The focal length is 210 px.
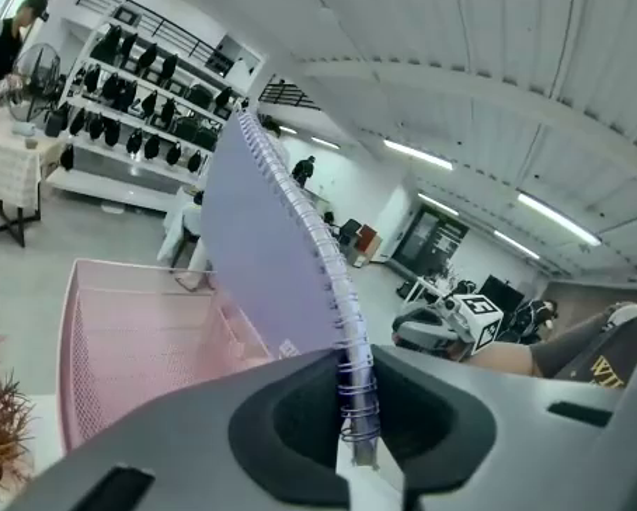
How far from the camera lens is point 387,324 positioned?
10.538ft

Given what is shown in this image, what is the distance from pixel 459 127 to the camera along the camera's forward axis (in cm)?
201.2

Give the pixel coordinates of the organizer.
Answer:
(132, 329)

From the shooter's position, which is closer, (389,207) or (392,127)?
(392,127)

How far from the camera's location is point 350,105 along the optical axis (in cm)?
329.7

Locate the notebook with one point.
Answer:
(265,246)

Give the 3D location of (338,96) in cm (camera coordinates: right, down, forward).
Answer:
(27.1, -278.7, 314.4)

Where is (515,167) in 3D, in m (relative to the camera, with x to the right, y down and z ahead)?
(2.521, -1.150, 1.893)

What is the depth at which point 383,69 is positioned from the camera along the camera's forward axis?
1.742 m

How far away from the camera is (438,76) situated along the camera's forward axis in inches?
53.83

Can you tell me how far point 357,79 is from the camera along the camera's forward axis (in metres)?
2.346

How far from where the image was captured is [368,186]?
510.5cm

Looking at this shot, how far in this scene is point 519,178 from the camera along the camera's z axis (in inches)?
79.18

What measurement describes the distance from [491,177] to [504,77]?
2.106 metres

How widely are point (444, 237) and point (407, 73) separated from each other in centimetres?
443.9

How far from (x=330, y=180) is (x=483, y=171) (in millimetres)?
3939

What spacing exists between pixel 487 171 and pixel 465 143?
0.711 meters

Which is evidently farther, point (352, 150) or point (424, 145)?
point (352, 150)

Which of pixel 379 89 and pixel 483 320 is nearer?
pixel 483 320
